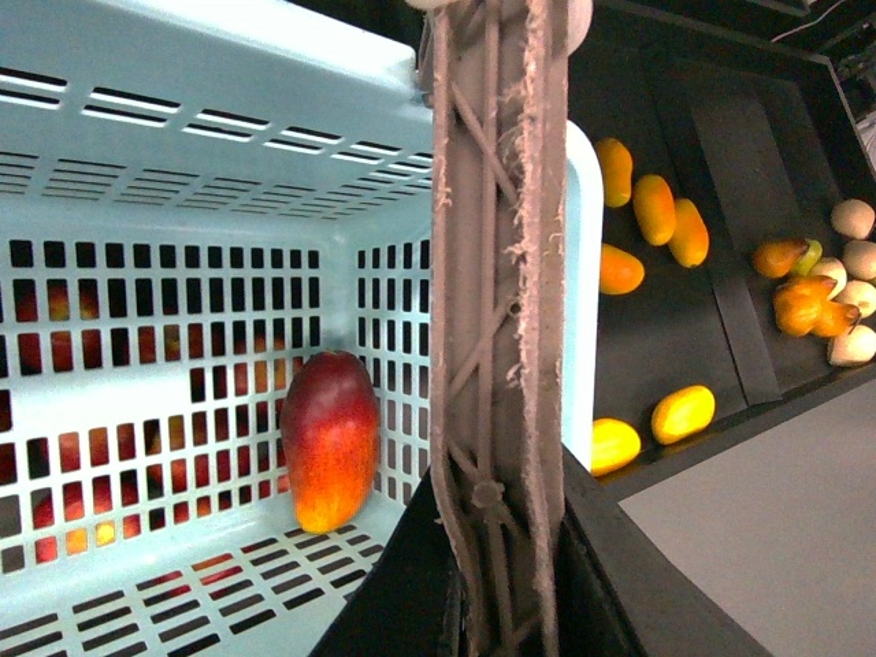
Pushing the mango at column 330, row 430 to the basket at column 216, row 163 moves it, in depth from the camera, closer
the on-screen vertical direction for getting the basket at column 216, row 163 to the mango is down
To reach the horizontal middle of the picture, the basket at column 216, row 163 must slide right.
